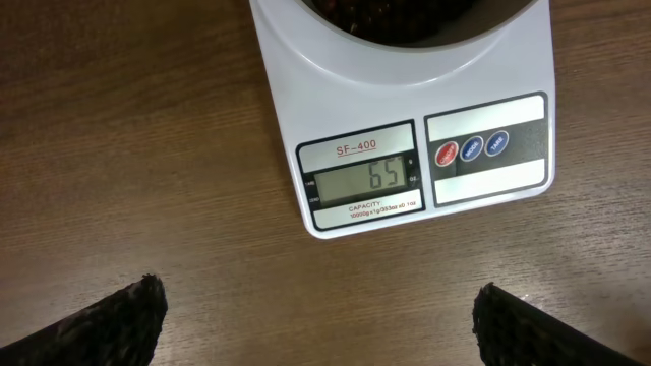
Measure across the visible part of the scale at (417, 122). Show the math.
True span ≈ 15.3 cm
Opposite edges: (279, 120), (555, 99)
Span in the image = √((555 - 279)² + (120 - 99)²) = 277 px
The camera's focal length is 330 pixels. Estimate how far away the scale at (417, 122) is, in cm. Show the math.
Distance = focal length · true span / span in the image = 330 · 15.3 / 277 = 18.2 cm
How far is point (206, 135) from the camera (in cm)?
21.0
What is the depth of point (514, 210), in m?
0.21
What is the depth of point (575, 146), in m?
0.21
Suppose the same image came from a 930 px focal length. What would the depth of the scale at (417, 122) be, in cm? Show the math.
Distance = focal length · true span / span in the image = 930 · 15.3 / 277 = 51.4 cm
